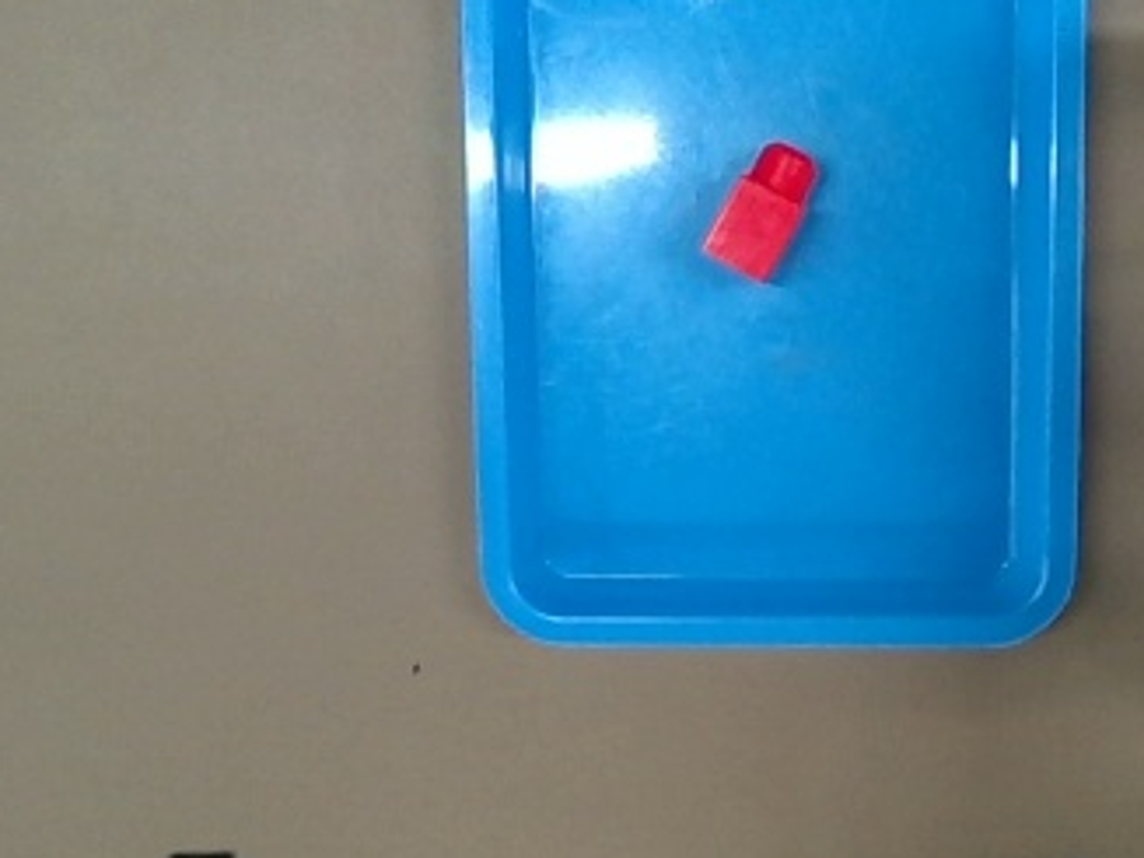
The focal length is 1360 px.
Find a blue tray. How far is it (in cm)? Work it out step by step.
Position in the image: (820, 457)
Edge pixels: (470, 255), (1079, 255)
Size in pixels = 1079 - 470 = 609 px
Real size: about 26.6 cm
Depth = focal length * real size / size in pixels = 1360 * 26.6 / 609 = 59.4 cm
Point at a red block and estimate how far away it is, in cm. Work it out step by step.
Position in the image: (764, 211)
Edge pixels: (735, 268), (794, 149)
Size in pixels = sqrt((794 - 735)^2 + (268 - 149)^2) = 133 px
Real size: about 5.8 cm
Depth = focal length * real size / size in pixels = 1360 * 5.8 / 133 = 59.3 cm
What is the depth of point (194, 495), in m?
0.642
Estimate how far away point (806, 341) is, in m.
0.617
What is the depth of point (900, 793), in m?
0.644
